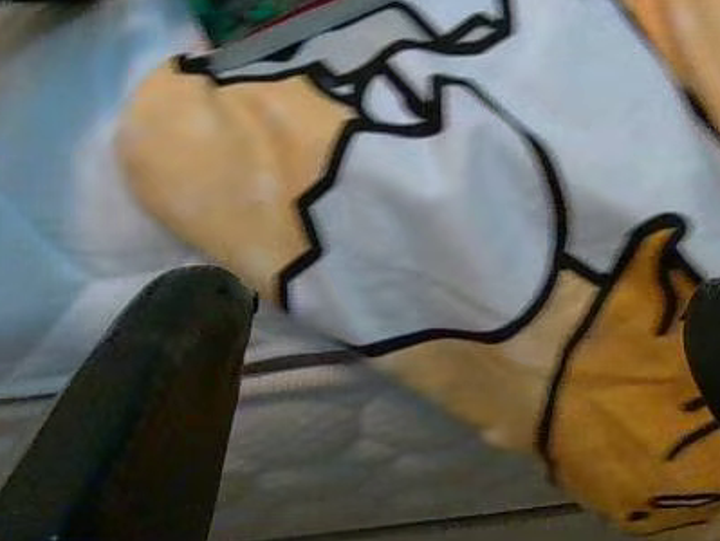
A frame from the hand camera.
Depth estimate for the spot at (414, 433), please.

353 mm

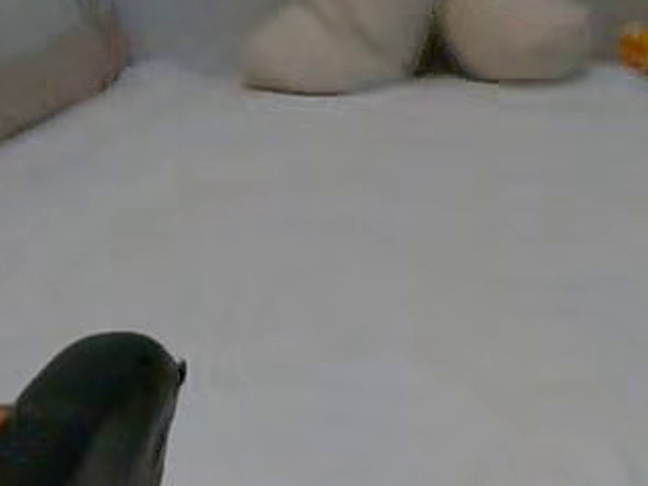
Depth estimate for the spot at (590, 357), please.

449 mm

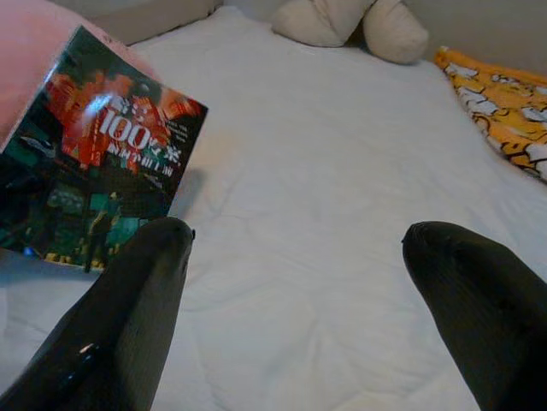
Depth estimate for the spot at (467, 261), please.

75 mm

